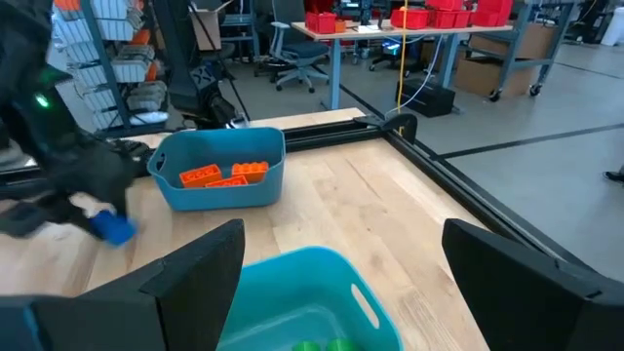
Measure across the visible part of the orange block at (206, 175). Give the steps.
Real size: about 6.4 cm
Edge pixels: (182, 182), (221, 171)
Size in pixels = sqrt((221 - 182)^2 + (182 - 171)^2) = 41 px
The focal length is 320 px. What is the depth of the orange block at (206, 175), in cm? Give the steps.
Depth = focal length * real size / size in pixels = 320 * 6.4 / 41 = 50.0 cm
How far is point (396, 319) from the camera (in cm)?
34.2
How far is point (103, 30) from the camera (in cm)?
222.2
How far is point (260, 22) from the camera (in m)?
3.974
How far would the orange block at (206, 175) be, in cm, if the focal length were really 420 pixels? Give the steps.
Depth = focal length * real size / size in pixels = 420 * 6.4 / 41 = 65.6 cm
